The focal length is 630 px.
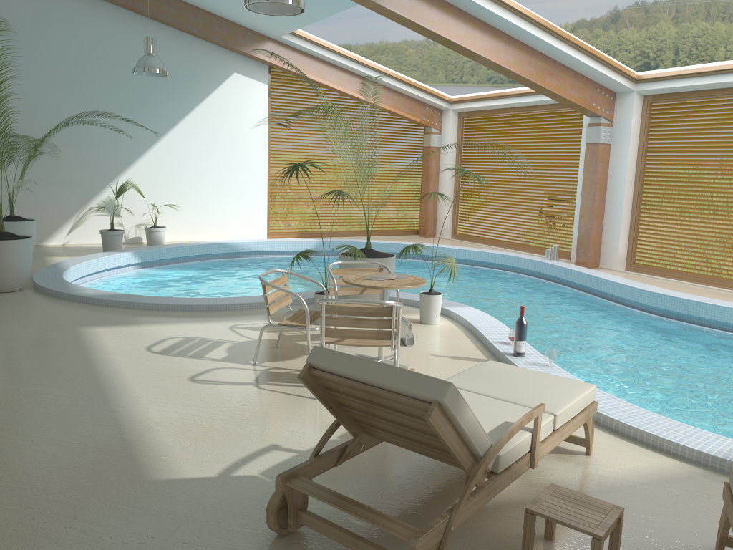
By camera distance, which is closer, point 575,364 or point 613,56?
point 575,364

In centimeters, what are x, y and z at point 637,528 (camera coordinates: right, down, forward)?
(127, 119, 298)

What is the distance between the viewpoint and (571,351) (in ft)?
22.6

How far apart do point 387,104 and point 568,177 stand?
4413mm

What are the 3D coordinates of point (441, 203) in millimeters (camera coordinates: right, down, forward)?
(1819, -1749, 15436)

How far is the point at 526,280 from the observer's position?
37.4ft

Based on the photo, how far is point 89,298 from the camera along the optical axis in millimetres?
7172

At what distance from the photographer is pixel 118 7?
1166 centimetres

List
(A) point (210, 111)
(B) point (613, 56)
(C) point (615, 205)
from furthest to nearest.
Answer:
(B) point (613, 56)
(A) point (210, 111)
(C) point (615, 205)

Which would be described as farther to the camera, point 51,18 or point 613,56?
point 613,56

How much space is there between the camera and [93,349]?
5465mm

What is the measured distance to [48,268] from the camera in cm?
893

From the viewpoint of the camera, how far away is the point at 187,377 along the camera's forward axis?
4860mm

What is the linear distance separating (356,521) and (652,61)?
1763 centimetres

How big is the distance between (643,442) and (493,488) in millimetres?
1716

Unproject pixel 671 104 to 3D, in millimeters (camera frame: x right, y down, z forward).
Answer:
(5078, -2840, 10558)

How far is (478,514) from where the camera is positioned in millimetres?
3057

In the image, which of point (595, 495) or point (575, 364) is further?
point (575, 364)

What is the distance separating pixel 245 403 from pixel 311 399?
0.45m

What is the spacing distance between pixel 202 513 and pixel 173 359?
2.48 m

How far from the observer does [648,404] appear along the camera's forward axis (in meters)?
5.37

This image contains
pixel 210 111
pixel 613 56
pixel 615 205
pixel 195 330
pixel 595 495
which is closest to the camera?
pixel 595 495

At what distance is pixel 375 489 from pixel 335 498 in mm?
750
